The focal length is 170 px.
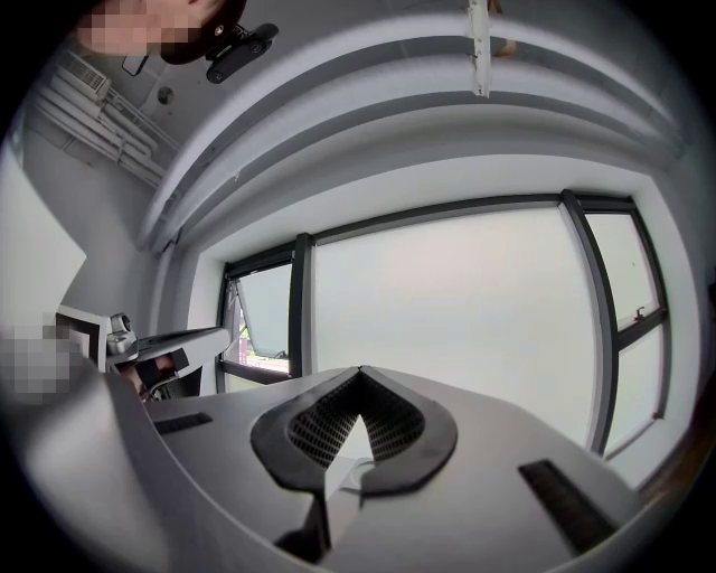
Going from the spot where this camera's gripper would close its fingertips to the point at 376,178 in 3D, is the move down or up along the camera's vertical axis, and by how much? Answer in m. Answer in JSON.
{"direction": "up", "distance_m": 0.485}

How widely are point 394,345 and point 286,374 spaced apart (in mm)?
635

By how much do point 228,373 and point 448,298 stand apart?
1.544 meters

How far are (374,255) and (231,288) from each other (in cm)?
123.5

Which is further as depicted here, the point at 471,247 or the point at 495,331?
the point at 471,247

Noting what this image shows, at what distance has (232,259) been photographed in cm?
117.8

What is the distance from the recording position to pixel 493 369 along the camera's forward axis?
558 millimetres

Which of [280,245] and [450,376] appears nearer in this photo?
[450,376]

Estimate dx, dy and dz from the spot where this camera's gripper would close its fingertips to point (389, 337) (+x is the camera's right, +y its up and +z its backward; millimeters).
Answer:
(142, -180, -642)

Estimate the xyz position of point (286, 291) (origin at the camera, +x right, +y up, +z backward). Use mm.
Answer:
(-481, -32, -1050)

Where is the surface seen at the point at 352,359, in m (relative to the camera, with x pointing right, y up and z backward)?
(-0.037, -0.358, -0.784)

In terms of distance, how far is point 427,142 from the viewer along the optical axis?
0.547 metres

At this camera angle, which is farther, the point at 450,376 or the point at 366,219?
the point at 366,219

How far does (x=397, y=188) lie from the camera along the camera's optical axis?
0.659 meters

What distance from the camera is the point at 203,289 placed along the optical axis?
1028 millimetres

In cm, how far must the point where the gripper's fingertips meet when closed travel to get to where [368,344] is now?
70.6

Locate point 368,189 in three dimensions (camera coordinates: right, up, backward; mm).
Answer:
(35, 416, -663)

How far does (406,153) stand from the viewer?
1.858 feet

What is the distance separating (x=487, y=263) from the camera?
666 mm

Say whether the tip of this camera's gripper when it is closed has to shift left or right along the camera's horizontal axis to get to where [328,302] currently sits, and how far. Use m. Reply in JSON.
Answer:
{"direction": "left", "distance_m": 0.167}

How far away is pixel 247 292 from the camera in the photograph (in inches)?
49.42

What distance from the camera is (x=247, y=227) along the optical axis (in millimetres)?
829

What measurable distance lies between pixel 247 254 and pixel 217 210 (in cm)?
39.6

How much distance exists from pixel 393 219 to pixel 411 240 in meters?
0.140

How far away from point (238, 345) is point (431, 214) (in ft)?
5.608
